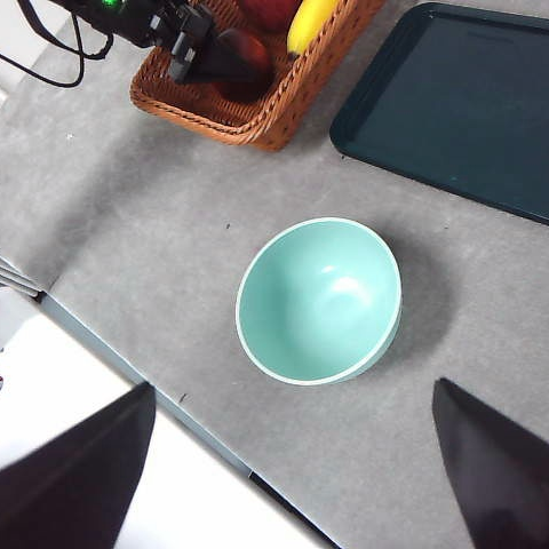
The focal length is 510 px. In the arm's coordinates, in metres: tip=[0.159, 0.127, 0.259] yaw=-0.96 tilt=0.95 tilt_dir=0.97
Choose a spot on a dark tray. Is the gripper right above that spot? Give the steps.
Dark tray: at (490, 113)
Spot straight below the gripper: (468, 493)
Offset right in the image ≈ 0.059 m
Offset up in the image ≈ 0.270 m
Image right, in the arm's axes = (cos(yaw), sin(yaw)) = (cos(-0.96), sin(-0.96)) = (0.574, -0.819)
Image up, in the arm's axes = (-sin(yaw), cos(yaw)) = (0.819, 0.574)
Move = offset right × image right + offset up × image up = 0.059 × (0.574, -0.819) + 0.270 × (0.819, 0.574) = (0.255, 0.107) m
Goal = tip + move = (0.159, 0.127) + (0.255, 0.107) = (0.414, 0.234) m
Distance to move = √(0.255² + 0.107²) = 0.277 m
Lined up (within 0.02 m)? 0.277 ≥ 0.02, so no
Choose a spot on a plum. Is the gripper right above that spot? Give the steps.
Plum: at (243, 55)
Spot straight below the gripper: (468, 493)
Offset right in the image ≈ -0.133 m
Offset up in the image ≈ 0.366 m
Image right, in the arm's axes = (cos(yaw), sin(yaw)) = (cos(-0.96), sin(-0.96)) = (0.574, -0.819)
Image up, in the arm's axes = (-sin(yaw), cos(yaw)) = (0.819, 0.574)
Move = offset right × image right + offset up × image up = -0.133 × (0.574, -0.819) + 0.366 × (0.819, 0.574) = (0.223, 0.319) m
Goal = tip + move = (0.159, 0.127) + (0.223, 0.319) = (0.382, 0.446) m
Distance to move = √(0.223² + 0.319²) = 0.389 m
Lined up (within 0.02 m)? 0.389 ≥ 0.02, so no
